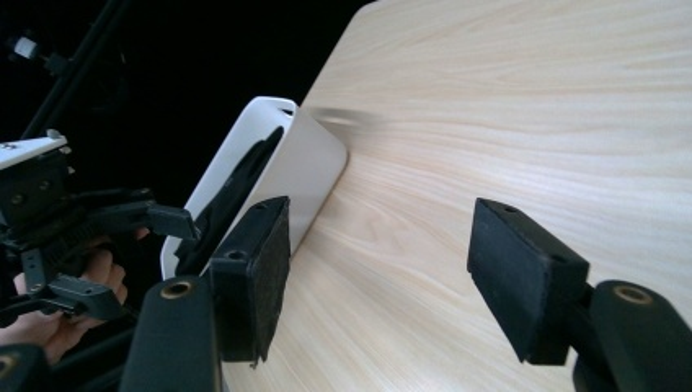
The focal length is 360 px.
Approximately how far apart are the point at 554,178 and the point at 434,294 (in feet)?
0.392

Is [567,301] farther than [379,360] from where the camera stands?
No

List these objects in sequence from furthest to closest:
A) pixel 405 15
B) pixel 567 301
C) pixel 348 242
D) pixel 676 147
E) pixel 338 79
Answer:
pixel 338 79
pixel 405 15
pixel 348 242
pixel 676 147
pixel 567 301

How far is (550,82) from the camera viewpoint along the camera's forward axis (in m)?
0.281

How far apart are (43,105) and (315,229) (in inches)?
33.65

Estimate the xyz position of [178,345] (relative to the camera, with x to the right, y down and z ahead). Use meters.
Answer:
(-0.025, 0.022, 0.053)

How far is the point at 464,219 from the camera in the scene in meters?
0.284

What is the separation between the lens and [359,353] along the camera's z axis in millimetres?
300

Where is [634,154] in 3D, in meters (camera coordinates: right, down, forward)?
(0.177, -0.026, 0.215)

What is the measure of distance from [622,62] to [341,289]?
0.290m

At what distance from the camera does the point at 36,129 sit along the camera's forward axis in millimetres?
868

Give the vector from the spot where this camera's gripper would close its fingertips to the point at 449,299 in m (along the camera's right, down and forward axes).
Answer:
(0.069, 0.068, 0.150)

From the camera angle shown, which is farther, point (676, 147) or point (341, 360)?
point (341, 360)

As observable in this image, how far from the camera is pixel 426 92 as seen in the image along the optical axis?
393mm

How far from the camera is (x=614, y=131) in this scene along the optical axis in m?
0.229

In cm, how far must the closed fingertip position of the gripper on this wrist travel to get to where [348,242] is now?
26.6

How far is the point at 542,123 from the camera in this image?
0.271 meters

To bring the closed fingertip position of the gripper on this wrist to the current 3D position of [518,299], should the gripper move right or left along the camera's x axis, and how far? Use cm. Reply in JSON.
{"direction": "right", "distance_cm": 2.9}

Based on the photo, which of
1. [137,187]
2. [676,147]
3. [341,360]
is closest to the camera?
[676,147]

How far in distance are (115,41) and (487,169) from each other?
1029 mm

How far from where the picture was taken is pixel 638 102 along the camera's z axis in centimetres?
22.6

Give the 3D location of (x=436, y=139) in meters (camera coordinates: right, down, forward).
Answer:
(0.091, -0.057, 0.349)

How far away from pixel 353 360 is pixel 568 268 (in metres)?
0.268

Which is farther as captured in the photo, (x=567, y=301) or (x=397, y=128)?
(x=397, y=128)

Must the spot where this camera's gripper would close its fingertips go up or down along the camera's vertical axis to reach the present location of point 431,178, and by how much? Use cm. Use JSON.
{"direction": "up", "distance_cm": 2.5}

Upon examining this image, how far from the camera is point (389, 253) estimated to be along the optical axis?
12.87 inches

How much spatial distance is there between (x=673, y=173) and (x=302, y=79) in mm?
1110
